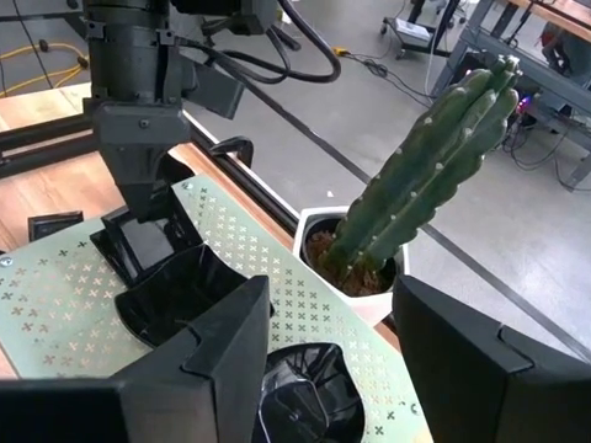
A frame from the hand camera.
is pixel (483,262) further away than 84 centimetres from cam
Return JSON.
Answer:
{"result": true}
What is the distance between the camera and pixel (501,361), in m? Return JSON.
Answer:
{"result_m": 0.061}
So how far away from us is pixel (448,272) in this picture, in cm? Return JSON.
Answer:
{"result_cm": 187.2}
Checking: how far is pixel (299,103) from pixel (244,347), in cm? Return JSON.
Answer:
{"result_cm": 261.7}
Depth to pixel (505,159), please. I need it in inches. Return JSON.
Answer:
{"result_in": 108.0}
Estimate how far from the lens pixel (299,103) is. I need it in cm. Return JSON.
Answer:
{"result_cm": 257.3}
